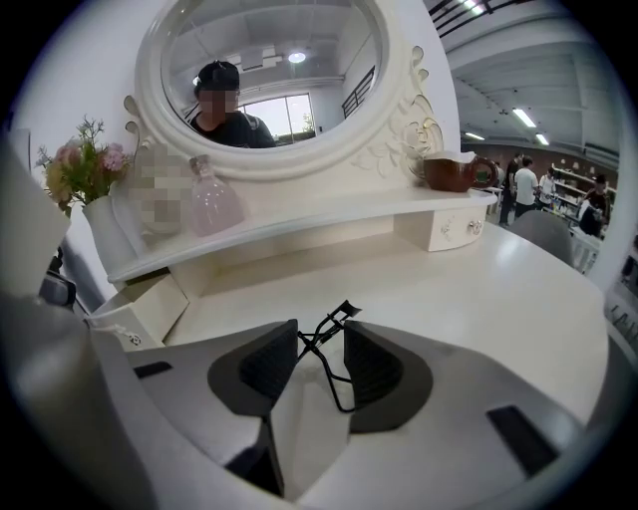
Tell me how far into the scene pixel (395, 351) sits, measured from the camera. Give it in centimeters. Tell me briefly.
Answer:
Roughly 6.2 centimeters from the viewpoint.
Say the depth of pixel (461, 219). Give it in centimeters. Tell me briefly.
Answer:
Roughly 19.3 centimeters from the viewpoint.
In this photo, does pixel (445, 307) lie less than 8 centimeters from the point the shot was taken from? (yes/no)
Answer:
no
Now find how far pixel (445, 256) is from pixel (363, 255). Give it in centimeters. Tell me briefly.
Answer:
Roughly 13.8 centimeters in a straight line.
